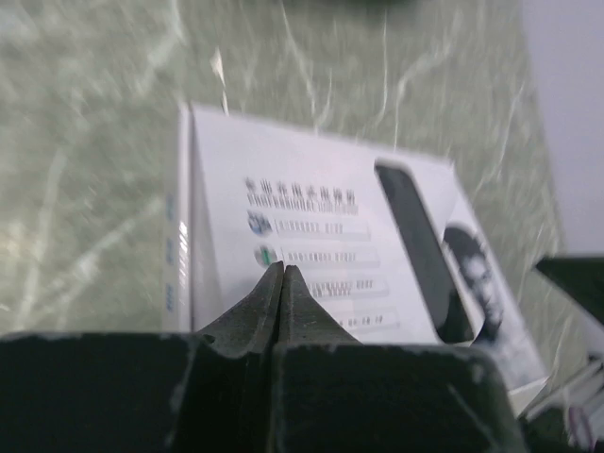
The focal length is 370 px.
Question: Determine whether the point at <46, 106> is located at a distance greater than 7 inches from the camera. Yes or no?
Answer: yes

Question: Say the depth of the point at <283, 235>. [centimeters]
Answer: 21.7

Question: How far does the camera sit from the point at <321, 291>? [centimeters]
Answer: 21.0

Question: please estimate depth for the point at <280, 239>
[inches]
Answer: 8.4

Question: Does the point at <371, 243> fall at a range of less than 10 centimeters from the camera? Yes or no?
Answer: no

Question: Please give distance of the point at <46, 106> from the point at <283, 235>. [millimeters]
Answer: 177

